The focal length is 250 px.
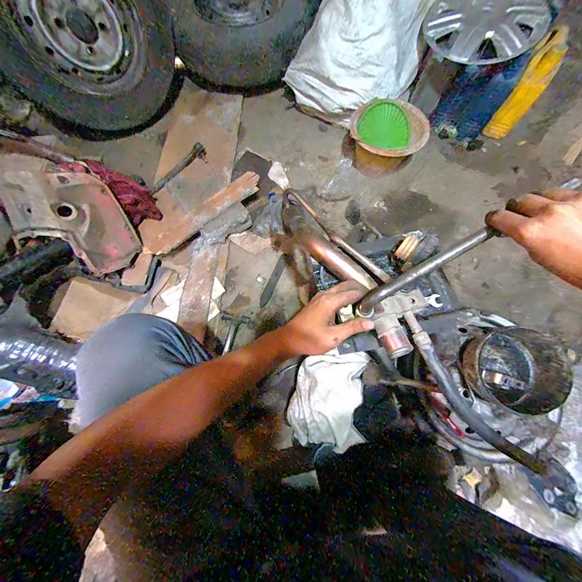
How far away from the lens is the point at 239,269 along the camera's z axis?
2.763ft

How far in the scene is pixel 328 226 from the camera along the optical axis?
90.0 cm

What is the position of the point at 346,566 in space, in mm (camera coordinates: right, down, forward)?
(92, 458, 424)

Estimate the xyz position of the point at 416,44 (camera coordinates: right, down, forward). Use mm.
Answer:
(435, -856, 884)

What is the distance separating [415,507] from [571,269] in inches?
18.08

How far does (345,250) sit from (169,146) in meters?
0.789

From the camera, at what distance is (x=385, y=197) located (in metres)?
0.934

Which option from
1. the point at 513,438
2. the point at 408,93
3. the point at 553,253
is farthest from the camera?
the point at 408,93

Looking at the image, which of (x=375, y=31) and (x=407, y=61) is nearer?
(x=375, y=31)

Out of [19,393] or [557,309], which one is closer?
[19,393]

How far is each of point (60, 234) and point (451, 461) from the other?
3.668ft

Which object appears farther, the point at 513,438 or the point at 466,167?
the point at 466,167

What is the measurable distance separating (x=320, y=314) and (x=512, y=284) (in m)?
0.869

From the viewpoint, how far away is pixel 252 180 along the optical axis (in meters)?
0.811

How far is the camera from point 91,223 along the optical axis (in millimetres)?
696

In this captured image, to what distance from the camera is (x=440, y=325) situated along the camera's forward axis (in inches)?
27.90

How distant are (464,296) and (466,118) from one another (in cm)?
70.0

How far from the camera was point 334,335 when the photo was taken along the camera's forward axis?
33.8 centimetres

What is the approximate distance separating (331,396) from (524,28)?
1.200 meters

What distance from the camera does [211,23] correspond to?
0.777 meters

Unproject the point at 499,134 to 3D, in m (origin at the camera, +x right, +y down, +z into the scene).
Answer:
(0.808, -0.607, 0.987)

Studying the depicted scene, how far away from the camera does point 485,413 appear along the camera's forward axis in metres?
0.615

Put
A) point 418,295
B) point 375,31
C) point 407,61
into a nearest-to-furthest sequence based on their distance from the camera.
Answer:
point 418,295 < point 375,31 < point 407,61
